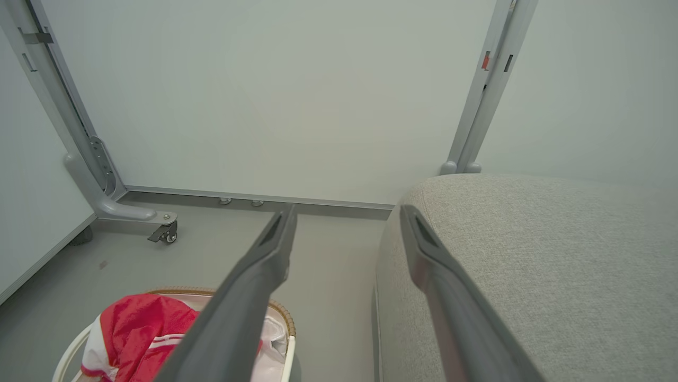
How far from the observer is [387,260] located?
413mm

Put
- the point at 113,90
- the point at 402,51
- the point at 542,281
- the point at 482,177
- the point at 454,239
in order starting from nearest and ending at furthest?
the point at 542,281 < the point at 454,239 < the point at 482,177 < the point at 402,51 < the point at 113,90

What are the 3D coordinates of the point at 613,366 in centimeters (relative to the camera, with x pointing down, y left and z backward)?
(12.9, -20.1, -17.5)

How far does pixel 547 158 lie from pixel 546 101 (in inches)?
6.38

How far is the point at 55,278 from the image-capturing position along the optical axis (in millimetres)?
599

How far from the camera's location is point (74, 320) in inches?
20.60

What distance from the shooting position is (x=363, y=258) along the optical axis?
27.43 inches

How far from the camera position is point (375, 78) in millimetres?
585

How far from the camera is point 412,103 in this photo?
61.3 centimetres

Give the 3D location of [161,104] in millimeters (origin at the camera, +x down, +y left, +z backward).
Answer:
(-214, 441, -638)

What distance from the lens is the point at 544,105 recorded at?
596 mm

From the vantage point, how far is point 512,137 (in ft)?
2.11

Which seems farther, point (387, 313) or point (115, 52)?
point (115, 52)

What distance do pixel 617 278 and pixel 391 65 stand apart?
513 mm

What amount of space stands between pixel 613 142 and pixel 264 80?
0.88 meters

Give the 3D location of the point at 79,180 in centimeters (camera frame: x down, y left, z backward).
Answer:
(-2.5, 62.6, -60.7)

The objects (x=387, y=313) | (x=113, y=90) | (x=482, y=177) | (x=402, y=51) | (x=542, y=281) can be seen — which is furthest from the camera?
(x=113, y=90)

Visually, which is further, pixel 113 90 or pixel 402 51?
pixel 113 90

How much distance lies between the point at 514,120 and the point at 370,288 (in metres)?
0.54

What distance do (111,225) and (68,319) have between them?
0.30 meters

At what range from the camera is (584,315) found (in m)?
0.21

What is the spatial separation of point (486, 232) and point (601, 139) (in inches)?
24.43
